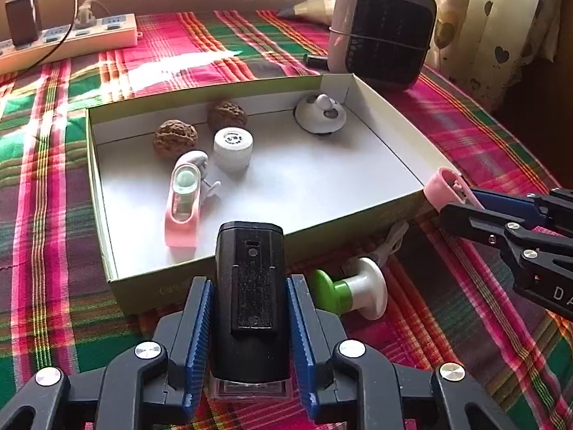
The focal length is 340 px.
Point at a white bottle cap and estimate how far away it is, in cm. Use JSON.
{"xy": [233, 144], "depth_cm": 22.4}
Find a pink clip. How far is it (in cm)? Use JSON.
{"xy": [447, 188], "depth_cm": 16.5}
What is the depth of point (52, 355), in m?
0.136
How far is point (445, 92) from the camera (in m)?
0.398
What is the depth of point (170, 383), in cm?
7.1
